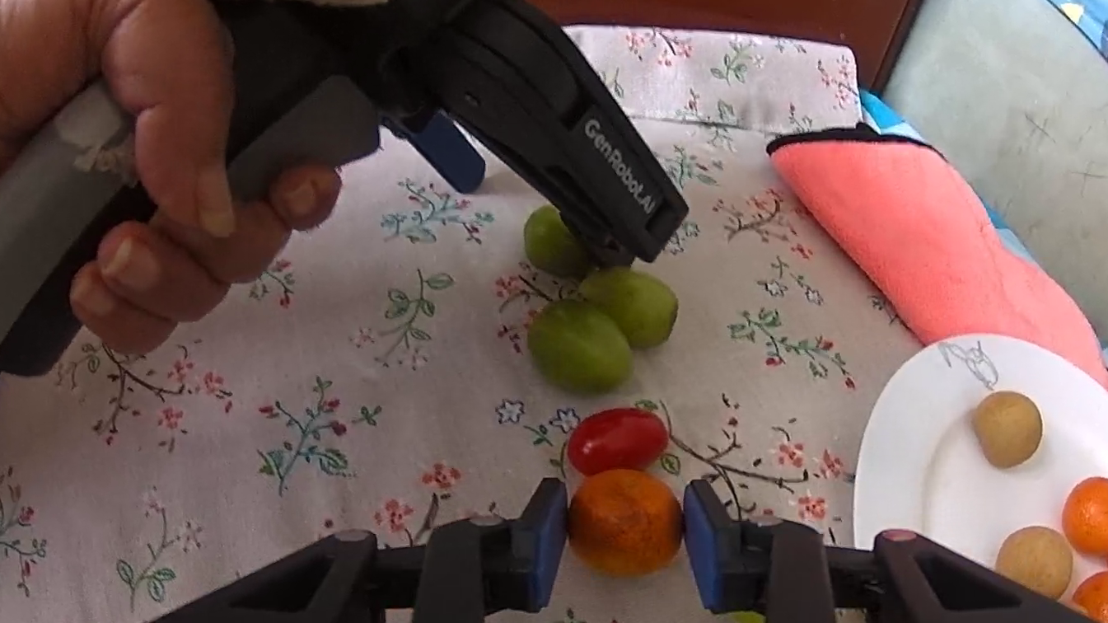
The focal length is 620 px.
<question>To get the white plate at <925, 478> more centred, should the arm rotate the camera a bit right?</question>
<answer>yes</answer>
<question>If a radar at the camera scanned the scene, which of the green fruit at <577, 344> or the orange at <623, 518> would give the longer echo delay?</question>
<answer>the green fruit</answer>
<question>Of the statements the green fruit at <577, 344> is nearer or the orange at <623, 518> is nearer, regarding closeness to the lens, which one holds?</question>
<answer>the orange is nearer</answer>
